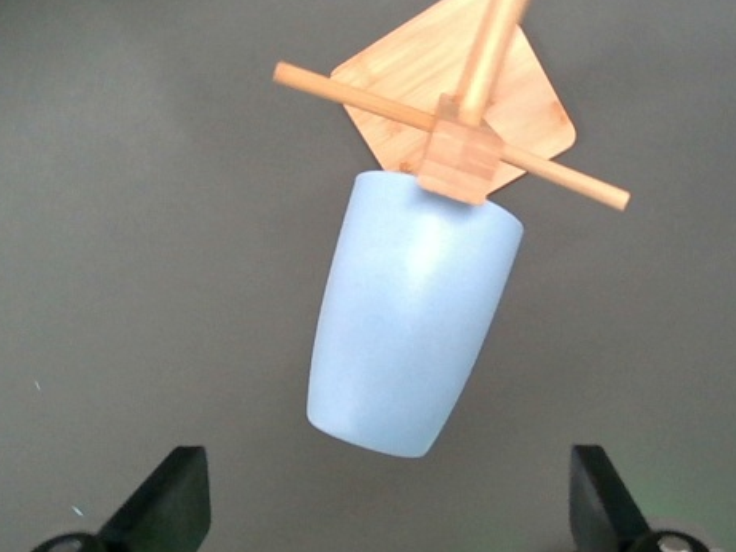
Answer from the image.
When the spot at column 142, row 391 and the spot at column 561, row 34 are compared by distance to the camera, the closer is the spot at column 561, row 34.
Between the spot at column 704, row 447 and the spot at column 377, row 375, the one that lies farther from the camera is the spot at column 704, row 447.
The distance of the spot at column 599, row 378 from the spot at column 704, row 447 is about 134 millimetres.
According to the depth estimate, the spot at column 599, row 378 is 591 millimetres from the camera.
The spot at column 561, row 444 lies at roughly 617 millimetres from the camera.
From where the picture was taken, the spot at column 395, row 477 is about 650 millimetres away.
